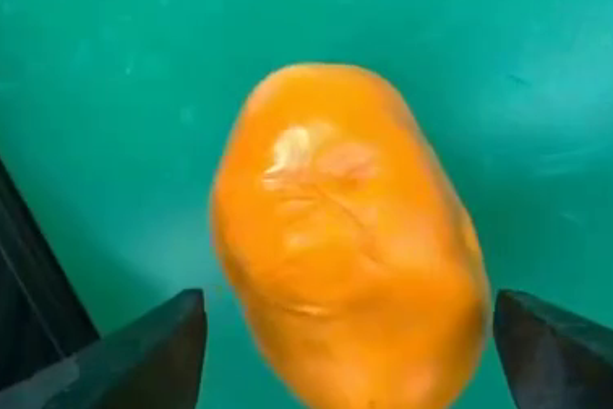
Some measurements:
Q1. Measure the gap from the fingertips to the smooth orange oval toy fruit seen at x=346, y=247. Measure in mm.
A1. 13

